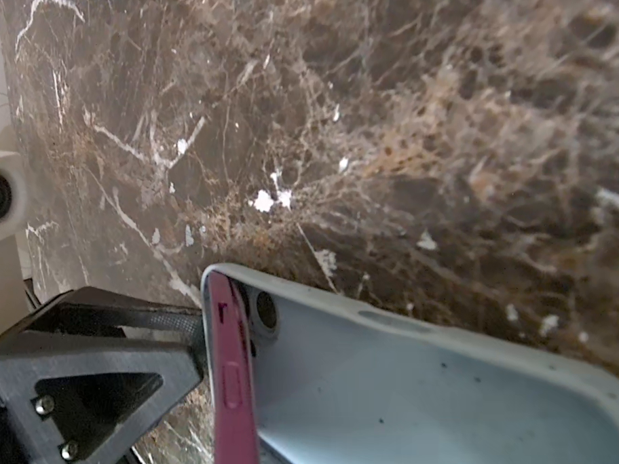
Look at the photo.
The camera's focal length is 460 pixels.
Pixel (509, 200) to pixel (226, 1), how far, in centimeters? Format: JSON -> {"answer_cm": 12.0}
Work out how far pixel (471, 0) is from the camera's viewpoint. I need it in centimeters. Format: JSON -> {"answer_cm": 10.7}
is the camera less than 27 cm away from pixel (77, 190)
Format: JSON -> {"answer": false}
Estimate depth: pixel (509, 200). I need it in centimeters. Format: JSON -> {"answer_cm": 10.5}
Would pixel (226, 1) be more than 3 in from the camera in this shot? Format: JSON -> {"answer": true}
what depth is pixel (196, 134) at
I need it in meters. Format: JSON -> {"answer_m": 0.197}
